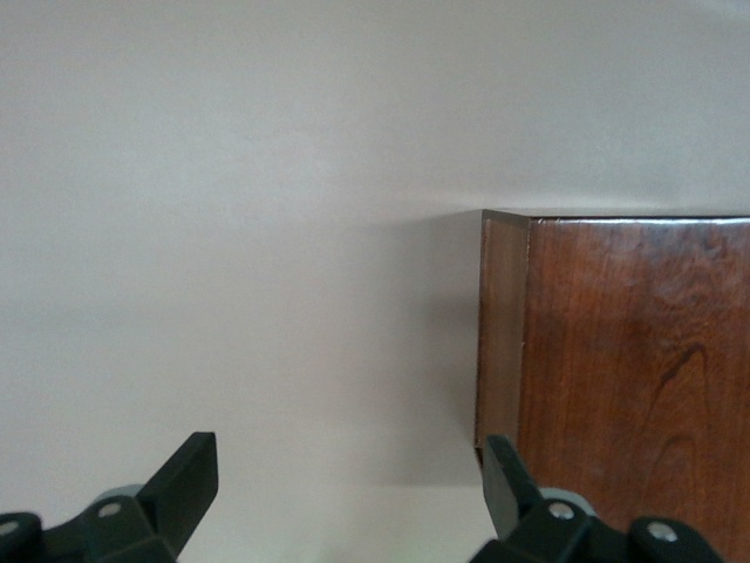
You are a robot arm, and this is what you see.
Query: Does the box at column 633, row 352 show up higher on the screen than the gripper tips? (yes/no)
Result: Yes.
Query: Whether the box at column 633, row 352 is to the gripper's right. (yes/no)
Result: Yes.
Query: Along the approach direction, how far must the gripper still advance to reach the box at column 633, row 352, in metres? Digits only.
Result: 0.245
